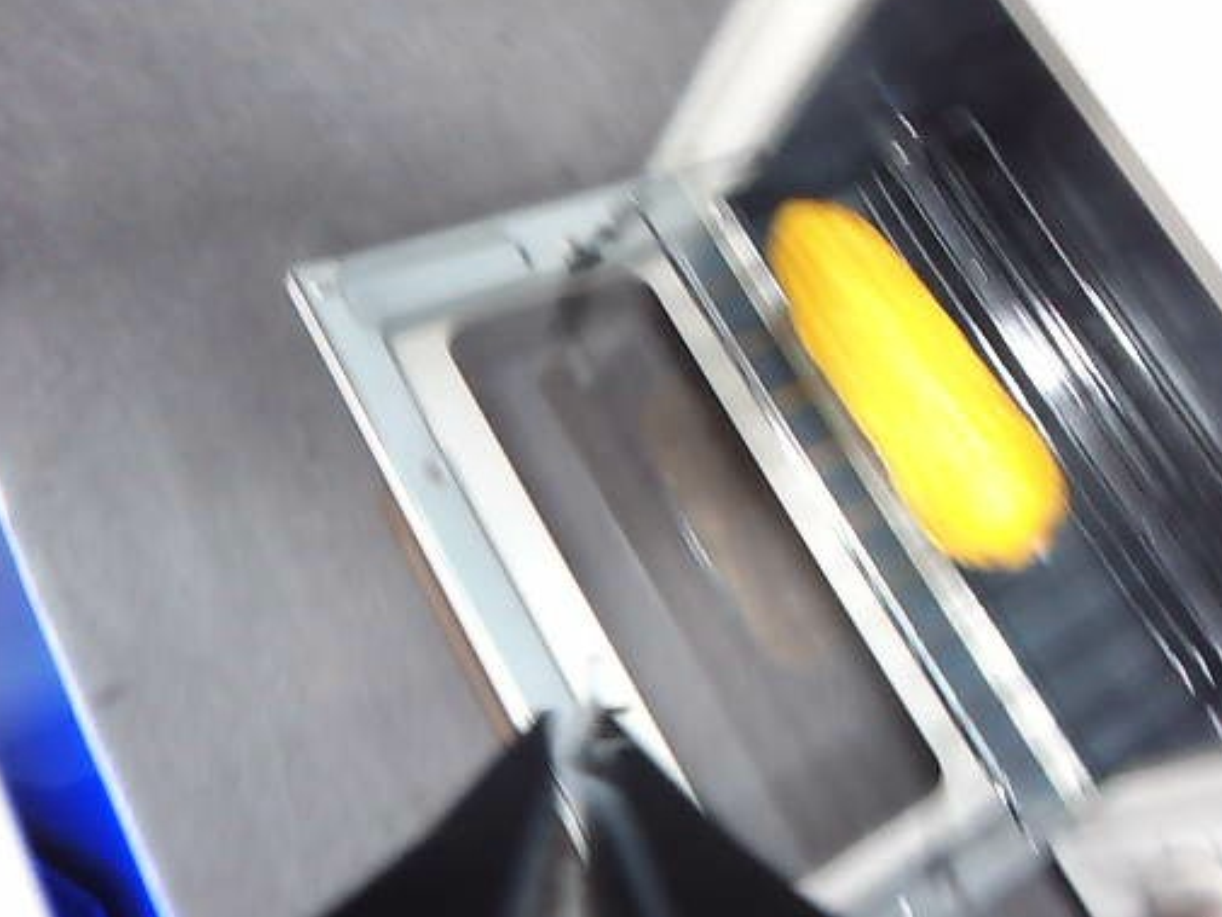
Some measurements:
- How wide must the gripper open to fit around the corn at (973, 470)?
- Approximately 0.041 m
- Next: overall length of the corn at (973, 470).
- Approximately 0.140 m
